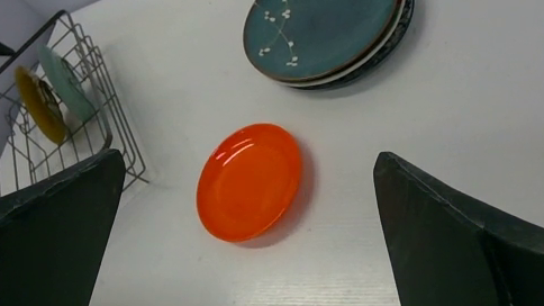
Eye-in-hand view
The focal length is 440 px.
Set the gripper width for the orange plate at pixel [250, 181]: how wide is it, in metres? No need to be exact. Approx. 0.15 m
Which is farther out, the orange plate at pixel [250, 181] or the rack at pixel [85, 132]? The rack
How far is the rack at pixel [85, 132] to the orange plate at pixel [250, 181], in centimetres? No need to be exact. Approx. 39 cm
